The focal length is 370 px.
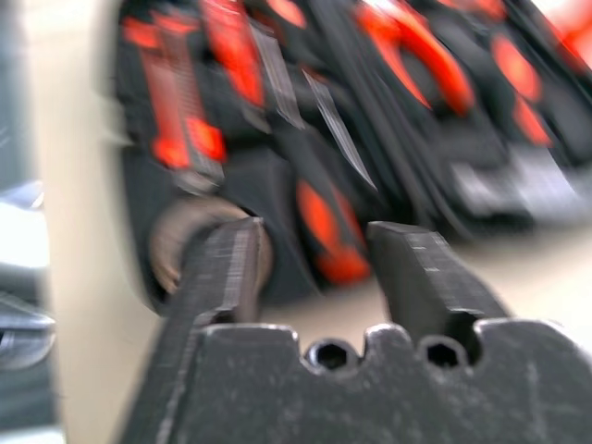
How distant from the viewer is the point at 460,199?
0.616 ft

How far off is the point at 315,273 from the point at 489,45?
18.8 centimetres

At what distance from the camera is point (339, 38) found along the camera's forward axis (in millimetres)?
228

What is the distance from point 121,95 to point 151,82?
0.069ft

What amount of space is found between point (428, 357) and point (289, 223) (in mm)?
120

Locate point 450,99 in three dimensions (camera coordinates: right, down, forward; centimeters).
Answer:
(9.6, -7.3, 22.1)

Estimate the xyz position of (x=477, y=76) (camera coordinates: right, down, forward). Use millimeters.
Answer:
(114, -88, 224)

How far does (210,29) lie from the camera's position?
0.787ft

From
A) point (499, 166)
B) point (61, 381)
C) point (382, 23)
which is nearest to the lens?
point (61, 381)

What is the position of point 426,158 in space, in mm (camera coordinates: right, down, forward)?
(72, -33, 195)

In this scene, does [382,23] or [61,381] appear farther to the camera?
[382,23]

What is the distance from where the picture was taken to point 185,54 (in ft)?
0.752

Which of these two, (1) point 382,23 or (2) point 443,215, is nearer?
(2) point 443,215

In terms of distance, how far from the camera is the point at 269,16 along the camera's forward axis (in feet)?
0.801

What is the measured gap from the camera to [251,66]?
22.4 cm

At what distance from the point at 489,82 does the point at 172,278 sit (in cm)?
21.1

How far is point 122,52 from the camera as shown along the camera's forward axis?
9.01 inches

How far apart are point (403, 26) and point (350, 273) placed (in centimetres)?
17.2

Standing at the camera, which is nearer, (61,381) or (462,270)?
(462,270)

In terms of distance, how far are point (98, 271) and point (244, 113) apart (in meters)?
0.114

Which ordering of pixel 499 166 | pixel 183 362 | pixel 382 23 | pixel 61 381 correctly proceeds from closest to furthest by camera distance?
pixel 183 362 < pixel 61 381 < pixel 499 166 < pixel 382 23

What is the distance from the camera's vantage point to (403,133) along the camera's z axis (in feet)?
0.656

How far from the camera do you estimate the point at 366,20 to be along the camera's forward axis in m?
0.241
